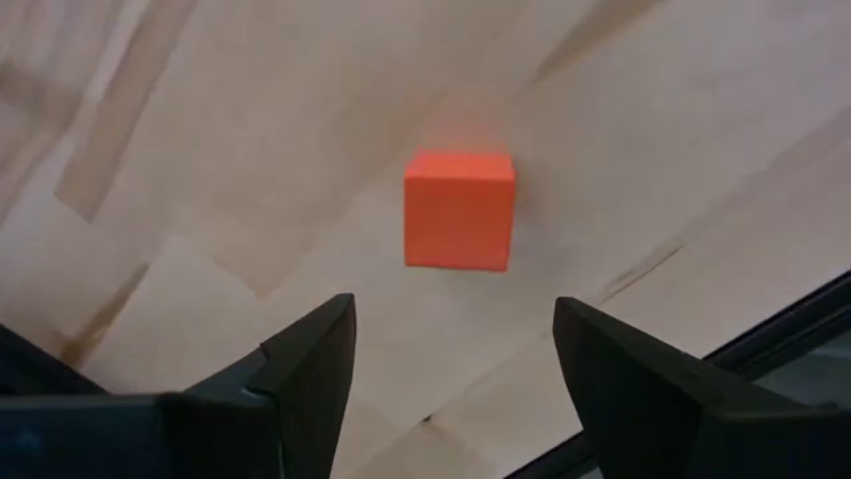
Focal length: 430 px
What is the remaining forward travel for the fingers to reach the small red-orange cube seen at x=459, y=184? Looks like 16 mm.
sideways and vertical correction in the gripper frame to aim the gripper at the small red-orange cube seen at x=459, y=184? Shift 2 mm to the left and 31 mm up.
